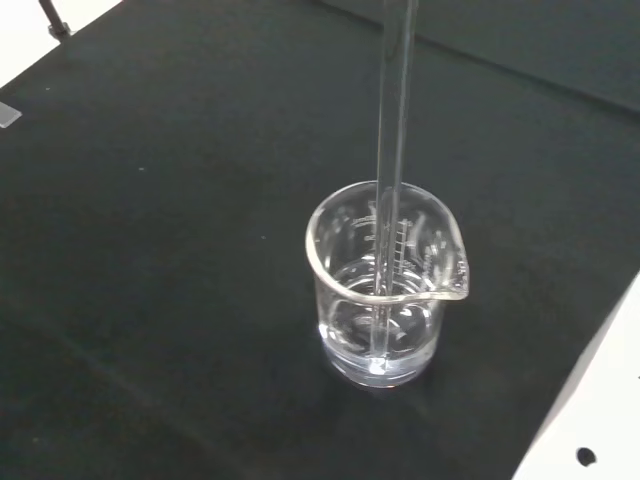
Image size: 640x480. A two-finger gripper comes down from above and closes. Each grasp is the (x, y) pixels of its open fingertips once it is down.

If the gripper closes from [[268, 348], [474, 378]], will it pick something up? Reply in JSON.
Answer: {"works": false, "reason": "slips"}

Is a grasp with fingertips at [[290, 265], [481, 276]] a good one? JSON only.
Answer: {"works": true}

